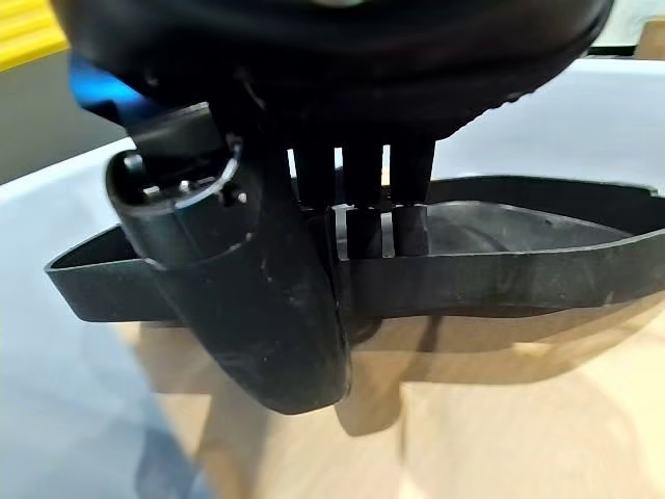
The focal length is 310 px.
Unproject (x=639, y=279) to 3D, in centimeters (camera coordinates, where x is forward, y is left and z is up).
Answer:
(10.0, -9.8, -0.7)

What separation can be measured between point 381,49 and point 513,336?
12.1cm

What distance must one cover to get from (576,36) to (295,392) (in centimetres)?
8.5

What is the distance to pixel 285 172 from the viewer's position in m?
0.064

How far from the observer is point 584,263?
9.3 centimetres

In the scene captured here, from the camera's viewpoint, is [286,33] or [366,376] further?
[366,376]

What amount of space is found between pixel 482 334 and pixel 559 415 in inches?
1.40

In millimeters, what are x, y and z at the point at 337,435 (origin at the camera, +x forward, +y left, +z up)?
(116, -2, -65)

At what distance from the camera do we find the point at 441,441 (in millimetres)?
107

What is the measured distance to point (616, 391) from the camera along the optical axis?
105mm

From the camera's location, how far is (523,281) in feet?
0.315

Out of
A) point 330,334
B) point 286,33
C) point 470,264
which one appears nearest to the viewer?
point 286,33

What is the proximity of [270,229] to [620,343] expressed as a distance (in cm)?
13.5

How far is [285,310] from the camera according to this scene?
0.209ft

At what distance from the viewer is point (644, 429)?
0.096m

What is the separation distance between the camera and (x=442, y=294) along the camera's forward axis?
10.0cm

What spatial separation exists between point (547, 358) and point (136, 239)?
0.136 meters

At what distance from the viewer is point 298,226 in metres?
0.065

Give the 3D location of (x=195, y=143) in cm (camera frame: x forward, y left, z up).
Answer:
(5.2, 2.2, 1.9)

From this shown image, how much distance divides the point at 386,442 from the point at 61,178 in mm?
251

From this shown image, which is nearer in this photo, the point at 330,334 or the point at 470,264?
the point at 330,334

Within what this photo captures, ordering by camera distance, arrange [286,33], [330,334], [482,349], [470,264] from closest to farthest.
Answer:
[286,33]
[330,334]
[470,264]
[482,349]
